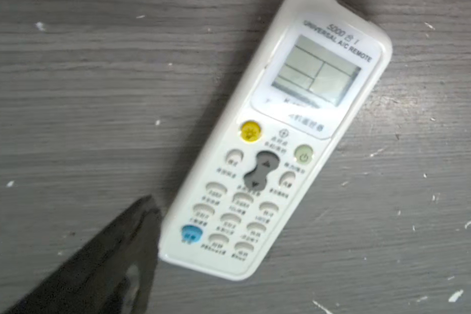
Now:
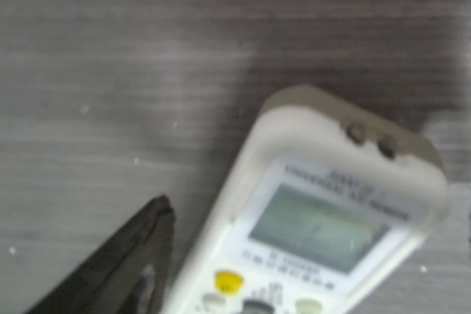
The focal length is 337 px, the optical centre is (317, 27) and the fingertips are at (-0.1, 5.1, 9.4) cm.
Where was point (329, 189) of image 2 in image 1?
[328, 38]
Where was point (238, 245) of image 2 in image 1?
[263, 93]
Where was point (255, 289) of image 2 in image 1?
[268, 139]
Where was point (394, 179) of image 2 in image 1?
[365, 28]
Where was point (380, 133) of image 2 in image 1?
[354, 9]
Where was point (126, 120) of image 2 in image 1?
[171, 25]
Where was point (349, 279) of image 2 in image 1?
[334, 118]
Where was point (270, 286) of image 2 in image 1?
[279, 133]
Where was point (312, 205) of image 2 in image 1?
[314, 56]
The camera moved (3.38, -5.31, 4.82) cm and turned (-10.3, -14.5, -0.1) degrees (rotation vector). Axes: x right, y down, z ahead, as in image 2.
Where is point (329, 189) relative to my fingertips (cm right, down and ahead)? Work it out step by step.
Match in image 1: (328, 38)
Lens distortion: small
With the camera's turn undone = (328, 38) rotated by (10.3, 14.5, 0.1) degrees = (417, -24)
Shift in y = -24 - 189 = -213 px
Pixels from centre = -24 - 27 = -51 px
Depth = (focal length * move down - pixels from centre * move ahead) / shift = (337 * (-5.31) - (-51) * 4.82) / (-213) = (-1789.47 - (-245.82)) / (-213) = -1543.65 / (-213) = 7.2 cm
Right of the camera: about 0.3 cm
Down from the camera: about 3.3 cm
From the fingertips = (right, down, depth) - fingertips = (0.3, 3.3, 7.2) - (-0.1, 5.1, 9.4) = (0.4, -1.8, -2.2) cm
Between the fingers? no
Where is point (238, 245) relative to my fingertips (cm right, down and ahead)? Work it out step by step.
Match in image 1: (263, 93)
Lens distortion: small
With the camera's turn undone = (263, 93) rotated by (10.3, 14.5, 0.1) degrees = (349, 31)
Shift in y = 31 - 245 = -214 px
Pixels from centre = 31 - 27 = 4 px
Depth = (focal length * move down - pixels from centre * move ahead) / shift = (337 * (-5.31) - 4 * 4.82) / (-214) = (-1789.47 - 19.28) / (-214) = -1808.75 / (-214) = 8.5 cm
Right of the camera: about -2.0 cm
Down from the camera: about 5.1 cm
From the fingertips = (right, down, depth) - fingertips = (-2.0, 5.1, 8.5) - (-0.1, 5.1, 9.4) = (-1.9, 0.0, -0.9) cm
Between the fingers? yes
